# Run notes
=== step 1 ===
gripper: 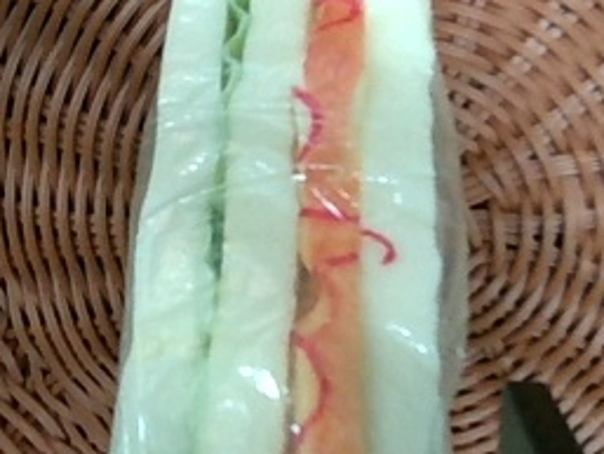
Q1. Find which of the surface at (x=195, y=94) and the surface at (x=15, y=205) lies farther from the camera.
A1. surface at (x=15, y=205)

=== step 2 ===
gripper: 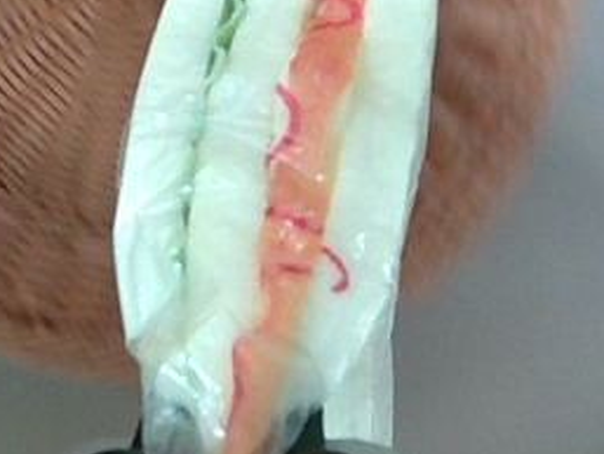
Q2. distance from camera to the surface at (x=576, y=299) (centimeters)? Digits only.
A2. 36

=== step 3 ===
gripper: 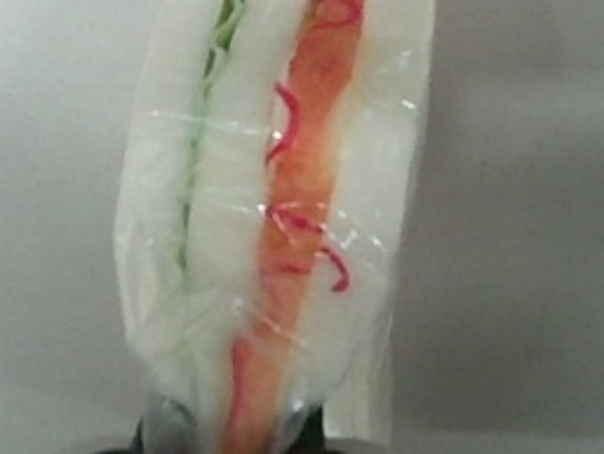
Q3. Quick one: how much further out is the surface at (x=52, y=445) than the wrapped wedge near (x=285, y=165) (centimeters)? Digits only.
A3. 15

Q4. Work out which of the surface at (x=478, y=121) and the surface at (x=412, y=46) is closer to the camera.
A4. surface at (x=412, y=46)

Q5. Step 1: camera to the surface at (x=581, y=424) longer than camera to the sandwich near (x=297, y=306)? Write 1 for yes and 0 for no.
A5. 1

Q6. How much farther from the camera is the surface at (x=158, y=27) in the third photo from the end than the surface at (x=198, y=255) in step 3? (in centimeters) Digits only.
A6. 8

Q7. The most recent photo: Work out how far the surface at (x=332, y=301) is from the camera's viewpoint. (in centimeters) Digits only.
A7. 13

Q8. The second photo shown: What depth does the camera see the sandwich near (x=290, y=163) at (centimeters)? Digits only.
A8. 14

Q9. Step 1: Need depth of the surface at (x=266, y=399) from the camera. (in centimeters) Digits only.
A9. 14

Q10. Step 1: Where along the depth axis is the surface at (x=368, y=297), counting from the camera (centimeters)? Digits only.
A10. 14

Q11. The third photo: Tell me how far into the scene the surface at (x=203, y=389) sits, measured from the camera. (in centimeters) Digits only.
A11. 13

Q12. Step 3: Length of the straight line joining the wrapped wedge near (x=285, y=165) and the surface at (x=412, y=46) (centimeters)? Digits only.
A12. 3

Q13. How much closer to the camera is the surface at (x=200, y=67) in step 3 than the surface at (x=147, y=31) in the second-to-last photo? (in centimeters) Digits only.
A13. 18

